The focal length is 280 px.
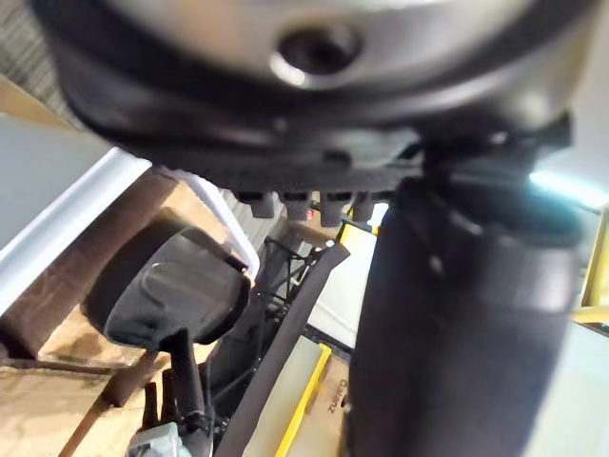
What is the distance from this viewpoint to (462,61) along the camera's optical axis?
4.0 centimetres

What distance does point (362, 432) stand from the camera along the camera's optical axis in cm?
6.4

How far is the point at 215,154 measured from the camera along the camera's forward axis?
56 mm

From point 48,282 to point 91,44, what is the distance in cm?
31.3

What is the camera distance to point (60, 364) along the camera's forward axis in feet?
0.950

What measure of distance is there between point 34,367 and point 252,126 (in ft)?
1.217

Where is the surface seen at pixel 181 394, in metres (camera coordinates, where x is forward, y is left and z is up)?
(0.358, 0.171, -0.191)

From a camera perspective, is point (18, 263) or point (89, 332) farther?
point (89, 332)

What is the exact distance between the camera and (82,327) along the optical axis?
285 mm

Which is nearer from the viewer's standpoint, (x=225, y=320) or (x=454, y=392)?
(x=454, y=392)

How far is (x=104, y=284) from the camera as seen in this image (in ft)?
0.916

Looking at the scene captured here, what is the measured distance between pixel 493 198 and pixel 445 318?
0.021 m

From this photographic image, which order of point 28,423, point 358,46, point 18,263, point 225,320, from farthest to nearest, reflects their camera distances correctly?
1. point 225,320
2. point 28,423
3. point 18,263
4. point 358,46

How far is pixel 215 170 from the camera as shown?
0.206ft

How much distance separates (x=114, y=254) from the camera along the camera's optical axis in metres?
0.288

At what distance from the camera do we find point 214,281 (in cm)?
43.7

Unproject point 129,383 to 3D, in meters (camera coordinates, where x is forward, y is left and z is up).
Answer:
(0.413, 0.273, -0.204)

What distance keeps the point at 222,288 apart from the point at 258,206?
0.385 m

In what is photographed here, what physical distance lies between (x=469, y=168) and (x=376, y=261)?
0.025 m

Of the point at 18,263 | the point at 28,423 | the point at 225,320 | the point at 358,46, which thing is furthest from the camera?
the point at 225,320

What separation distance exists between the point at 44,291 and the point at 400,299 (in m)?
0.337

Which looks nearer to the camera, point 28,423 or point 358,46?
point 358,46

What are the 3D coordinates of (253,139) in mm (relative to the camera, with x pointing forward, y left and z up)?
(51, 11, 19)
